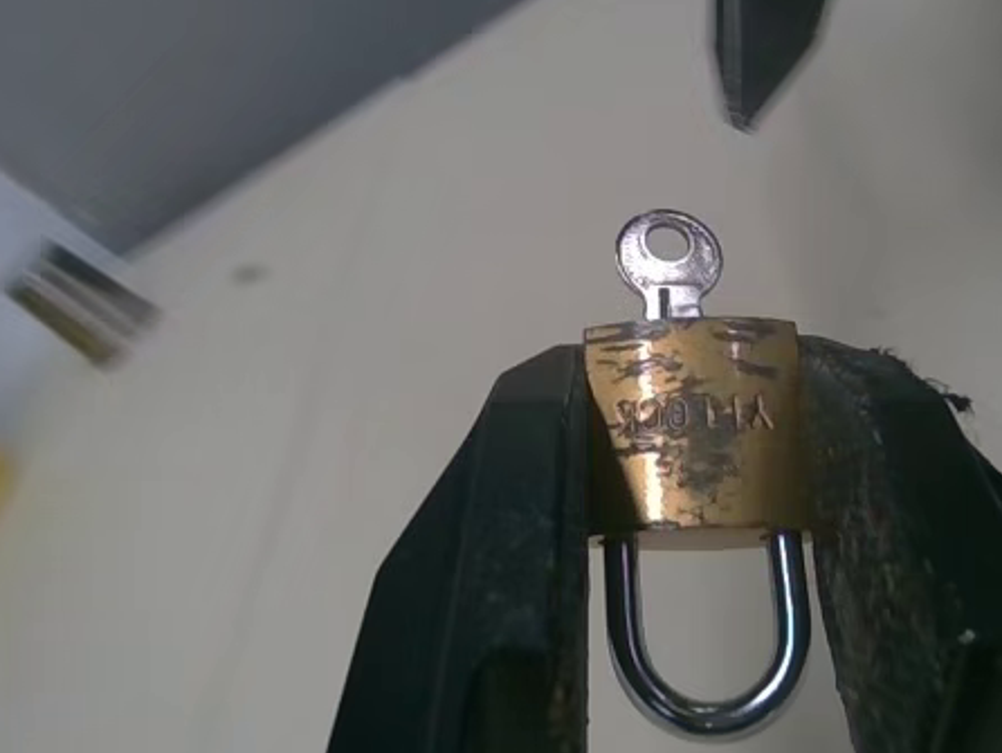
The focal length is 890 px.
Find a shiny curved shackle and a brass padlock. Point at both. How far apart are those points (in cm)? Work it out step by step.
Shiny curved shackle: pixel (729, 718), depth ≈ 8.6 cm
Brass padlock: pixel (697, 464), depth ≈ 8.7 cm
Difference across the image ≈ 2.5 cm
Depth difference = 8.7 − 8.6 = 0.1 cm
Total distance = √(difference across the image² + depth difference²) = √(2.5² + 0.1²) = 2.5 cm
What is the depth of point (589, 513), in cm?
8.9
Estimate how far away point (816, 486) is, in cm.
8.7
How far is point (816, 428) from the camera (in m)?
0.088
